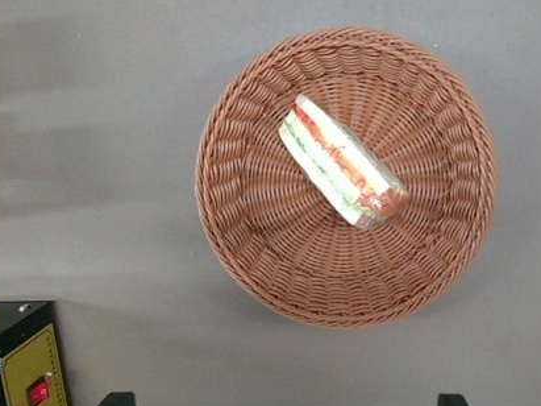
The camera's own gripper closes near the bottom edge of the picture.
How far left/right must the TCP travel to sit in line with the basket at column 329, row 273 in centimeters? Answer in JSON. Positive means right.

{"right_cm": 1.5}

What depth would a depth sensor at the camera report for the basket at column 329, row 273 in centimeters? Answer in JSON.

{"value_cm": 56.2}

